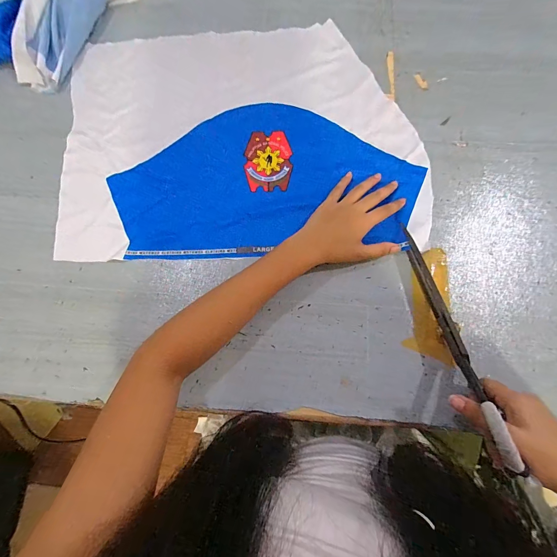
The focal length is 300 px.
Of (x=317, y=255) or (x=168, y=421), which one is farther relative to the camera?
(x=317, y=255)

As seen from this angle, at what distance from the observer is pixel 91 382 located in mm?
375

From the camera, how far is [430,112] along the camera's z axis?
45.1 cm

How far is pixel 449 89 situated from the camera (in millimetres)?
455

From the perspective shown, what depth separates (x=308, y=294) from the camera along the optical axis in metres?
0.393

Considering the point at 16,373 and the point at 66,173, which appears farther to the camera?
the point at 66,173

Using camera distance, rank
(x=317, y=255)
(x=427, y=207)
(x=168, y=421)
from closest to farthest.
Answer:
(x=168, y=421) → (x=317, y=255) → (x=427, y=207)

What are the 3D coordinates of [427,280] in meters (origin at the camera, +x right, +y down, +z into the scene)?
(0.188, 0.002, 0.381)

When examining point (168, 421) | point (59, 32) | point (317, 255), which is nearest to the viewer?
point (168, 421)

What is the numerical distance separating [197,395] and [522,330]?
1.349 ft

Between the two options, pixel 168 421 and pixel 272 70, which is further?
pixel 272 70

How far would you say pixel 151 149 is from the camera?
45.1cm

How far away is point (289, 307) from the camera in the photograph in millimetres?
390

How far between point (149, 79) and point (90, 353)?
412 mm

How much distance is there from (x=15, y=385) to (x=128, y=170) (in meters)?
0.316

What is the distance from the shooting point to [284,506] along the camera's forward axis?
212 millimetres

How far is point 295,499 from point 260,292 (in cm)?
19.7

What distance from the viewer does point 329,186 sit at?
42.0 centimetres

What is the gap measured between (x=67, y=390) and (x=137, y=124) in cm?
38.3

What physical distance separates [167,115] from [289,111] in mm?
185

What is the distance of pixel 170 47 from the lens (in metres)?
0.483

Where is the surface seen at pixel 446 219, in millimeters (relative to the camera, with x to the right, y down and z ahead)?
(231, -82, 414)

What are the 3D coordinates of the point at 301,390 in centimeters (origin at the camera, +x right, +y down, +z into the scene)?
(2.8, 13.6, 36.6)
